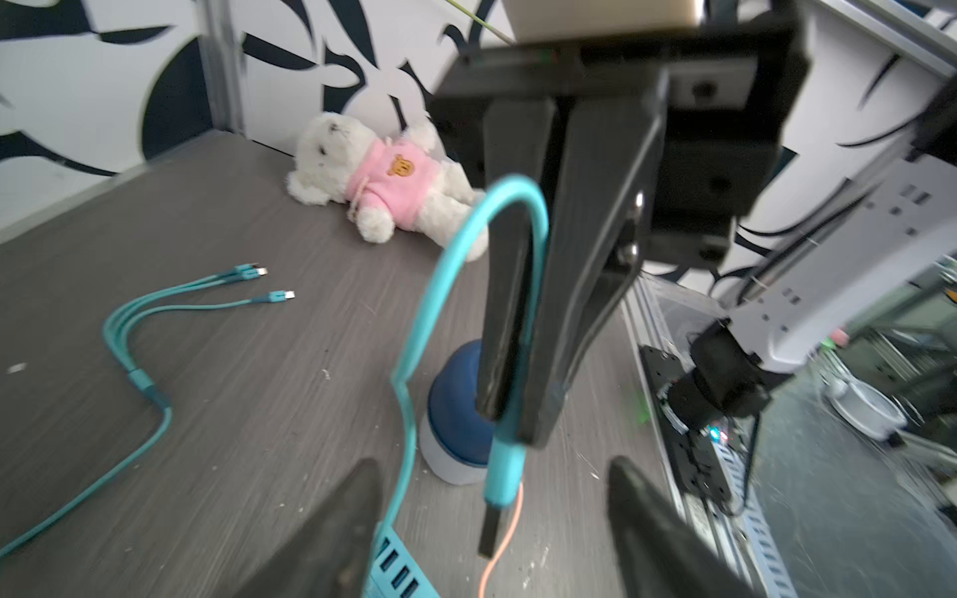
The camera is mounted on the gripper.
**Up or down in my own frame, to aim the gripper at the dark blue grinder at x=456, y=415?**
down

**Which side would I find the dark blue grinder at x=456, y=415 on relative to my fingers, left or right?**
left

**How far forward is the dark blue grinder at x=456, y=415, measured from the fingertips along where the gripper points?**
about 12.2 cm

